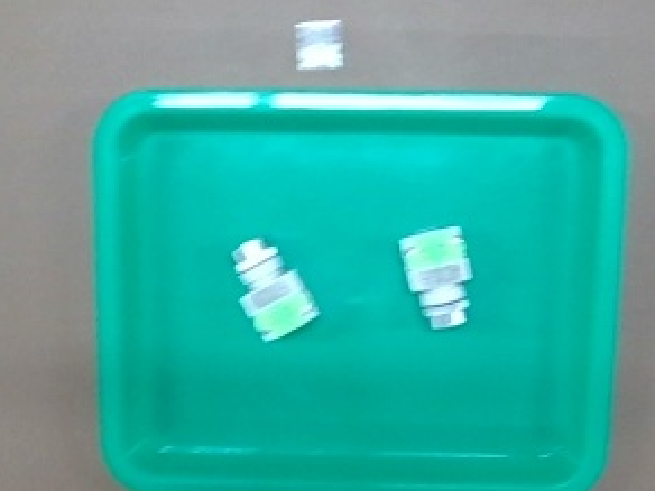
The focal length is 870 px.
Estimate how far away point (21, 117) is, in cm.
57.0
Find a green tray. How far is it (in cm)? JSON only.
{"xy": [366, 409], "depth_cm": 60.0}
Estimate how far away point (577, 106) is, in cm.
54.1
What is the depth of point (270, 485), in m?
0.58
